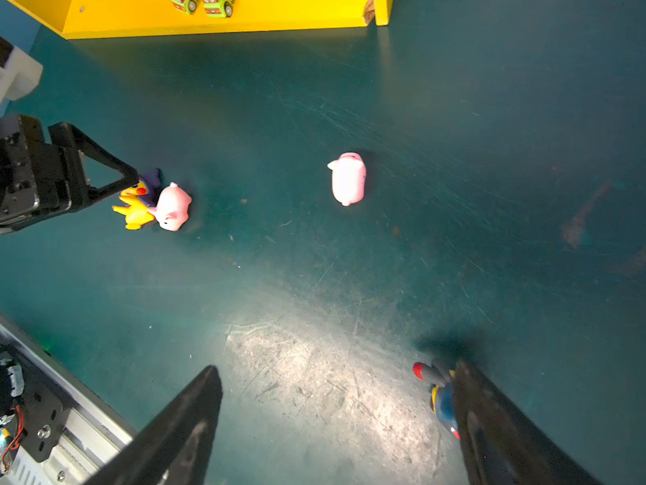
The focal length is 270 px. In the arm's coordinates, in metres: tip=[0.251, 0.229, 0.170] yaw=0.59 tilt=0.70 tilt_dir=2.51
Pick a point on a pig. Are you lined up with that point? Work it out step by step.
Pig: pixel (170, 213)
Where the gripper would land if lowered vertically: (376, 316)
Gap right in the picture ≈ -0.218 m
Gap up in the picture ≈ 0.098 m
Picture right, in the arm's axes = (cos(yaw), sin(yaw)) = (cos(0.59), sin(0.59)) = (0.831, 0.556)
Picture up, in the arm's axes = (-sin(yaw), cos(yaw)) = (-0.556, 0.831)
Move = gap right × picture right + gap up × picture up = -0.218 × (0.831, 0.556) + 0.098 × (-0.556, 0.831) = (-0.236, -0.040) m
New position = tip + move = (0.251, 0.229) + (-0.236, -0.040) = (0.015, 0.189) m
Distance to move = √((-0.236)² + (-0.040)²) = 0.239 m
Lined up (within 0.02 m)? 0.239 ≥ 0.02, so no
